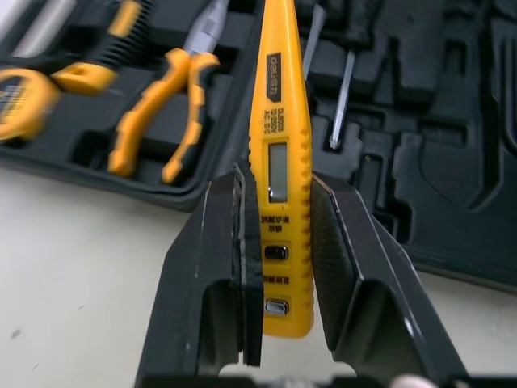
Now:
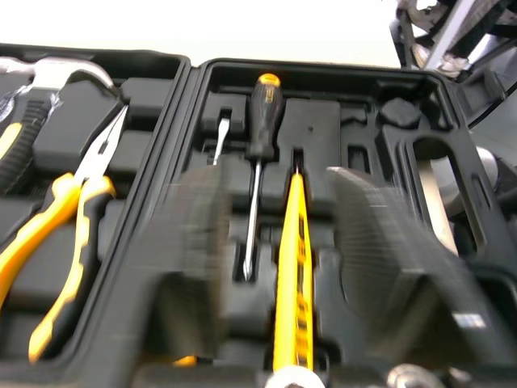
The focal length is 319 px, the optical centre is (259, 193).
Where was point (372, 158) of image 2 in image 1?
[471, 56]
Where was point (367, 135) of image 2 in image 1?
[471, 30]
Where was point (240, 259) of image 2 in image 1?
[328, 132]
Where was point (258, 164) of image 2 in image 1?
[351, 51]
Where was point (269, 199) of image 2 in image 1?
[360, 84]
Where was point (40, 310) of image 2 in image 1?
[163, 156]
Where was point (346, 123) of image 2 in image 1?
[450, 16]
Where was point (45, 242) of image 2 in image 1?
[164, 105]
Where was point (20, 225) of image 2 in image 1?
[143, 88]
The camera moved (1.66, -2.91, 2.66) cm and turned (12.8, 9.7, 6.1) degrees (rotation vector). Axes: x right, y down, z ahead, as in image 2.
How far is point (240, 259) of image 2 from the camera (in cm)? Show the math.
Match in image 1: (328, 132)
Lens distortion: small
With the camera's turn undone = (328, 132) rotated by (-12.8, -9.7, -6.1) degrees = (269, 201)
Disparity in y = 201 - 259 = -58 px
Pixels from centre = 201 - 193 = 8 px
Depth = (focal length * move down - pixels from centre * move ahead) / disparity = (319 * (-2.91) - 8 * 2.66) / (-58) = (-928.29 - 21.28) / (-58) = -949.57 / (-58) = 16.4 cm
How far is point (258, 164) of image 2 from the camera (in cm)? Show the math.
Match in image 1: (351, 51)
Lens distortion: small
With the camera's turn undone = (351, 51) rotated by (-12.8, -9.7, -6.1) degrees = (280, 127)
Disparity in y = 127 - 164 = -37 px
Pixels from centre = 127 - 193 = -66 px
Depth = (focal length * move down - pixels from centre * move ahead) / disparity = (319 * (-2.91) - (-66) * 2.66) / (-37) = (-928.29 - (-175.56)) / (-37) = -752.73 / (-37) = 20.3 cm
